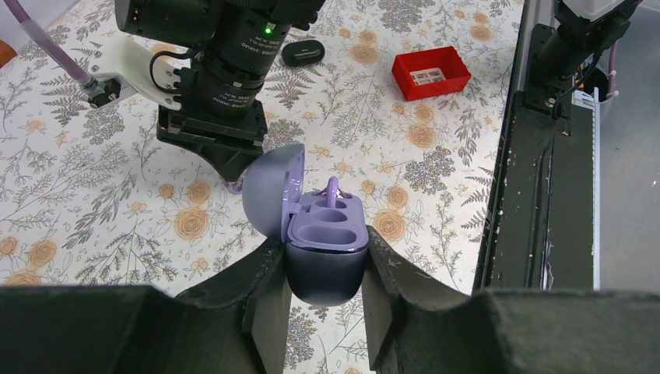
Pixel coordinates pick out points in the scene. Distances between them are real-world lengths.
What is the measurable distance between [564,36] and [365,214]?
400 millimetres

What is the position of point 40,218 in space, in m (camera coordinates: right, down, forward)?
(-0.339, 0.032, 0.385)

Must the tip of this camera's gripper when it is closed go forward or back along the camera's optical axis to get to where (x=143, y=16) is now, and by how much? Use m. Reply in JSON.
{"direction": "forward", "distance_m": 0.064}

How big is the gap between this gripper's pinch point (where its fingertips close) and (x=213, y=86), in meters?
0.20

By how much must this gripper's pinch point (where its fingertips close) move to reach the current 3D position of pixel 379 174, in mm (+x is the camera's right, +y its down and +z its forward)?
(65, -40, 294)

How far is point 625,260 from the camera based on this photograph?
0.41 meters

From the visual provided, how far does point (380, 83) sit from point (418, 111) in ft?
0.24

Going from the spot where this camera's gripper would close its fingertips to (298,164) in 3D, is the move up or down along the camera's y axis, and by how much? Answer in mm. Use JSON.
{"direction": "up", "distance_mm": 29}

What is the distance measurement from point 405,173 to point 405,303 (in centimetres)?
39.5

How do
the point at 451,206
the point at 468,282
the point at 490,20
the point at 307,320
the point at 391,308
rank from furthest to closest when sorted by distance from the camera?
the point at 490,20 → the point at 451,206 → the point at 468,282 → the point at 307,320 → the point at 391,308

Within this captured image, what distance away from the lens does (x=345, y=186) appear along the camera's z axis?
0.43 meters

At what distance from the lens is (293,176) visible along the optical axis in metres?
0.12

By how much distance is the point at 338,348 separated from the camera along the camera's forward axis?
34.9 centimetres

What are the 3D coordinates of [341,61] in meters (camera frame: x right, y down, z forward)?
(0.015, -0.203, 0.527)

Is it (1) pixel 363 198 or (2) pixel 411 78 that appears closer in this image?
(1) pixel 363 198

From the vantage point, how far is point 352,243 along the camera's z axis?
10.7cm

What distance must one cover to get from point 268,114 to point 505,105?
1.183 feet

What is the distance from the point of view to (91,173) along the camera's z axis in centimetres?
41.4

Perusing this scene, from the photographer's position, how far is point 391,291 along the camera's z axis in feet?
0.25

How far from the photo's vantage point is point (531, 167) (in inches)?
18.29

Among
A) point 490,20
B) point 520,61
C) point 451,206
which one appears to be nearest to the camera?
point 451,206

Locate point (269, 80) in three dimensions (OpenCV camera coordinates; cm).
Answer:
(-9.3, -16.4, 49.9)

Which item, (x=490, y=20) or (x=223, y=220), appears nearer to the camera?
(x=223, y=220)

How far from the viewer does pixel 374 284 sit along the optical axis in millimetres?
97

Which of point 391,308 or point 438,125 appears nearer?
point 391,308

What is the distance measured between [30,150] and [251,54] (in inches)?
14.15

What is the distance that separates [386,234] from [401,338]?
351 millimetres
